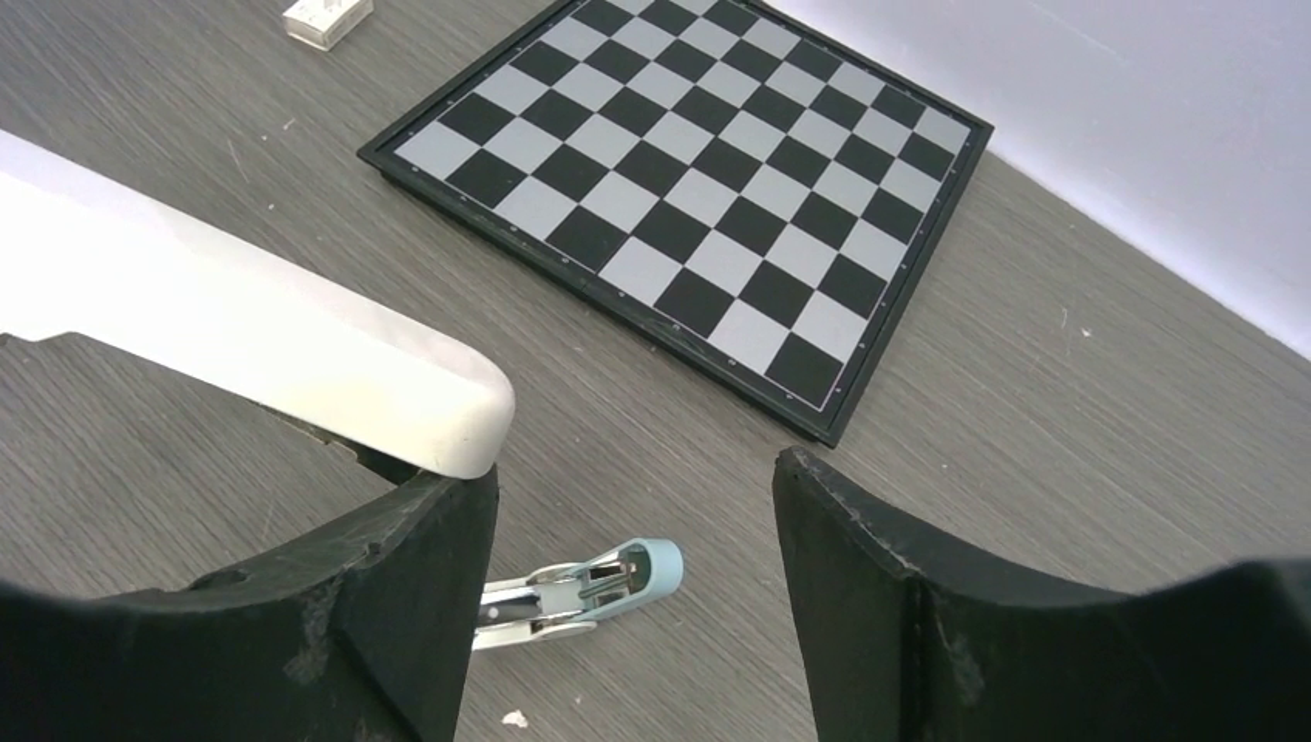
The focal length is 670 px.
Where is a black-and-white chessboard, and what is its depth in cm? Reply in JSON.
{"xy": [671, 147], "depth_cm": 42.6}
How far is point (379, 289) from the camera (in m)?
0.36
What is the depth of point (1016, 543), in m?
0.36
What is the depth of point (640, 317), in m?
0.36
